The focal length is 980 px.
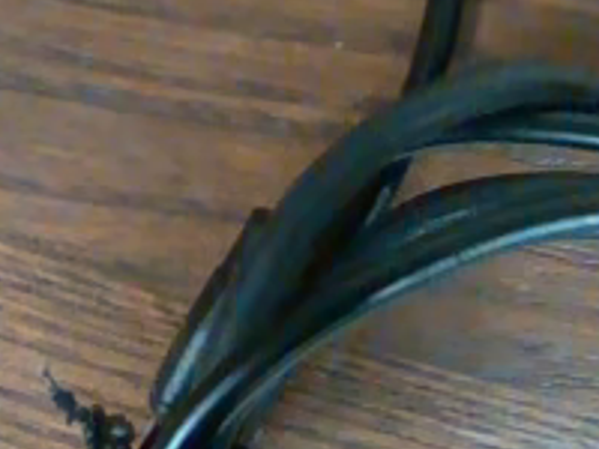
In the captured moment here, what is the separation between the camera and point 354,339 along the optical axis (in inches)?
3.96

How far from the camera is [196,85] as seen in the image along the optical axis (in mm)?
97

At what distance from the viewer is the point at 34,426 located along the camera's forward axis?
3.98 inches

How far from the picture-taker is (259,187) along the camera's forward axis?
0.322 ft

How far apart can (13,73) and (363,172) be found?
0.121ft

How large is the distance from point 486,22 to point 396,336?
0.107 feet

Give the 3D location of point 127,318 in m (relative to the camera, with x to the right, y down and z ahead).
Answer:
(-0.018, 0.010, 0.100)

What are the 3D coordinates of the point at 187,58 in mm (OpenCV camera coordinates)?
(-11, -17, 97)

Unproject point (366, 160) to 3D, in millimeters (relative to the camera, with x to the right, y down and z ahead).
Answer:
(6, -6, 90)

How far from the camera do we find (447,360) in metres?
0.10

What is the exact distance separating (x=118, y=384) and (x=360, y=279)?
0.092ft

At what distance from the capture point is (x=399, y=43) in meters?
0.10

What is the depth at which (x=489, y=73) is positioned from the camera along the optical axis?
0.09 meters

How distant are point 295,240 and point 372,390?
20mm

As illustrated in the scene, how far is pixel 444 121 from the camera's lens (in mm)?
91

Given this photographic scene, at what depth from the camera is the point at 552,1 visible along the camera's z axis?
97mm
